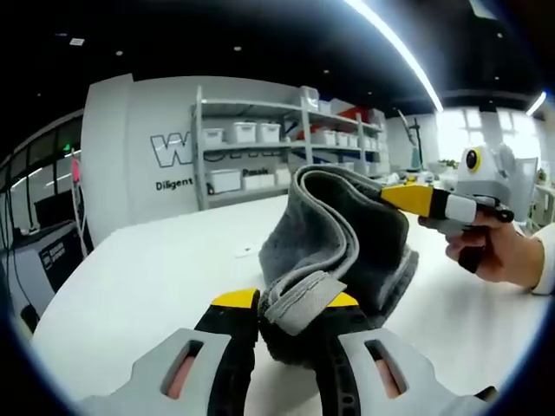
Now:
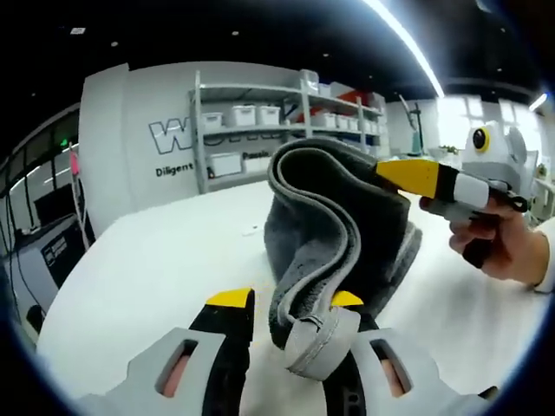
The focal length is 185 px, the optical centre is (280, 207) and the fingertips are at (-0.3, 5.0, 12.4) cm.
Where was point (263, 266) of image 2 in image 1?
[260, 285]
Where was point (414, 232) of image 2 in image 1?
[410, 255]
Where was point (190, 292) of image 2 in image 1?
[189, 305]
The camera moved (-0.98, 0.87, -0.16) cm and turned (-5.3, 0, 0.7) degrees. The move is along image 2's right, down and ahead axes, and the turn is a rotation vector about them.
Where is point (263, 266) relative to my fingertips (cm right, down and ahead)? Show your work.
Same point in image 1: (260, 285)
Lens distortion: small
With the camera's turn undone = (260, 285) rotated by (5.3, 0, -0.7) degrees = (261, 266)
Disparity in x = 261 - 263 = -2 px, too small to triangulate
Estimated depth ≈ 24.8 cm
Right of the camera ≈ -2.4 cm
Down from the camera ≈ 8.2 cm
Offset = (right, down, depth) - fingertips = (-2.4, 8.2, 24.8) - (-0.3, 5.0, 12.4) = (-2.1, 3.2, 12.4) cm
Would closing now pinch that exact spot? no
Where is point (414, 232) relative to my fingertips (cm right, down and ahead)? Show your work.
Same point in image 1: (410, 255)
Lens distortion: too large to triangulate
Estimated depth ≈ 23.3 cm
Right of the camera ≈ 21.2 cm
Down from the camera ≈ 4.0 cm
Offset = (right, down, depth) - fingertips = (21.2, 4.0, 23.3) - (-0.3, 5.0, 12.4) = (21.5, -1.0, 10.9) cm
Would closing now pinch that exact spot? no
